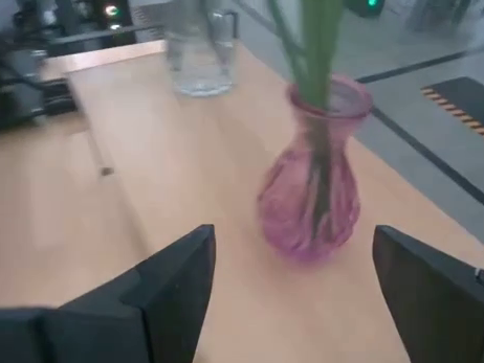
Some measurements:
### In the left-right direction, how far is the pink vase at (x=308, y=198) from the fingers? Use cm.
right: 1.4

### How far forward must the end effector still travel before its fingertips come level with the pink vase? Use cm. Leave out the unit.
7.4

